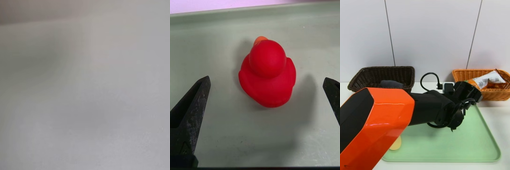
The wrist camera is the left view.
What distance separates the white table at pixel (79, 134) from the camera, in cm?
27.5 cm.

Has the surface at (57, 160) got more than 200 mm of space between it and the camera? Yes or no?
Yes.

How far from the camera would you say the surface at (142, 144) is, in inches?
11.2 in.

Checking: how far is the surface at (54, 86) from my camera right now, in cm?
27.4 cm.

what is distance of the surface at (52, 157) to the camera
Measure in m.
0.270 m.

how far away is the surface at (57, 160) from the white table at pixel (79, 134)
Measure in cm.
3.3 cm.

